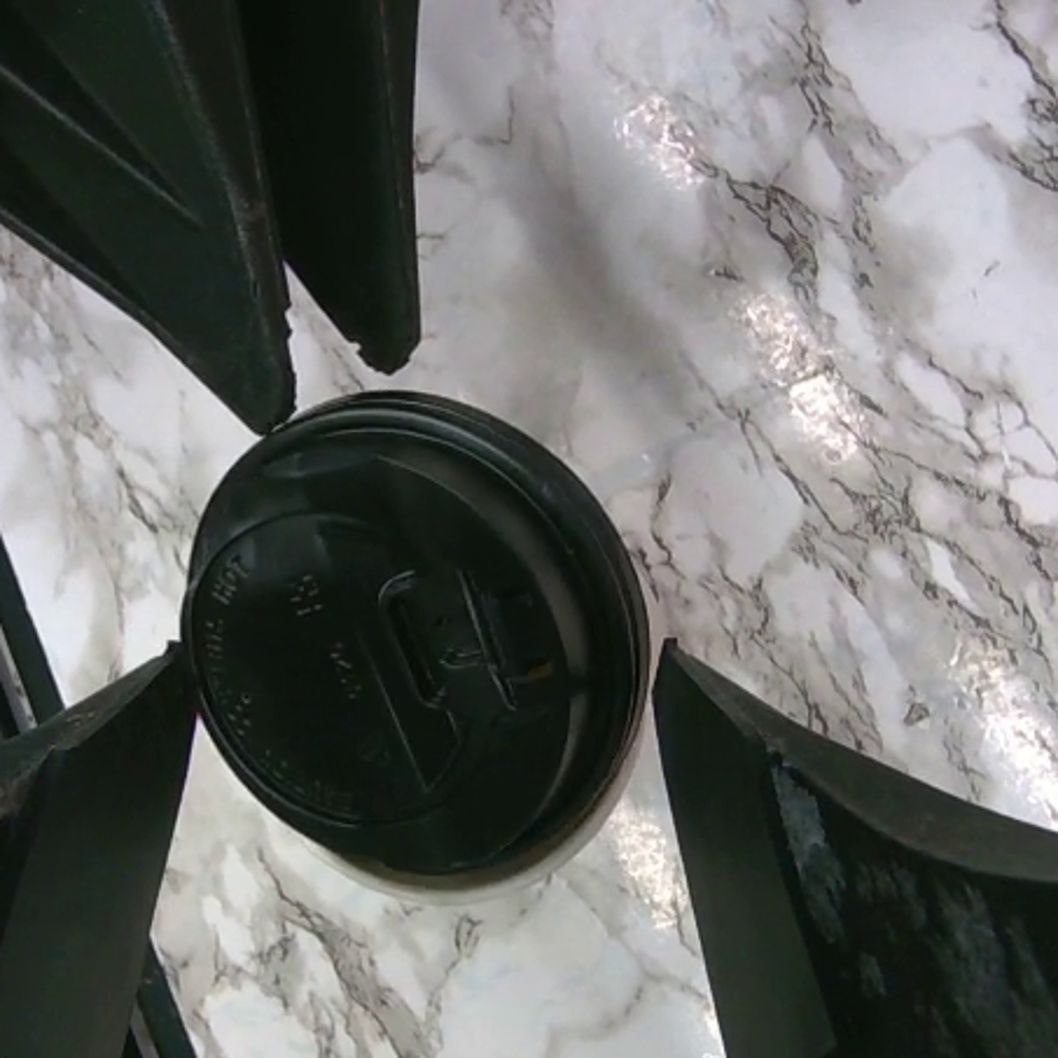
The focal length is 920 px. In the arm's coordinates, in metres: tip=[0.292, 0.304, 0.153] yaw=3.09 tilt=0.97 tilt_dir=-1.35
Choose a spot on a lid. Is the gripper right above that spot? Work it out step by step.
Lid: at (419, 641)
Where the gripper would land: (426, 678)
Error right in the picture ~ 0.000 m
Error up in the picture ~ 0.007 m
Picture right, in the arm's axes = (cos(yaw), sin(yaw)) = (cos(3.09), sin(3.09)) = (-0.999, 0.052)
Picture up, in the arm's axes = (-sin(yaw), cos(yaw)) = (-0.052, -0.999)
Move = error right * picture right + error up * picture up = 0.000 * (-0.999, 0.052) + 0.007 * (-0.052, -0.999) = (0.000, -0.007) m
Target = tip + move = (0.292, 0.304) + (0.000, -0.007) = (0.292, 0.297) m
Length of the move = sqrt(0.000**2 + (-0.007)**2) = 0.007 m
Lined up (within 0.02 m)? 0.007 < 0.02, so yes
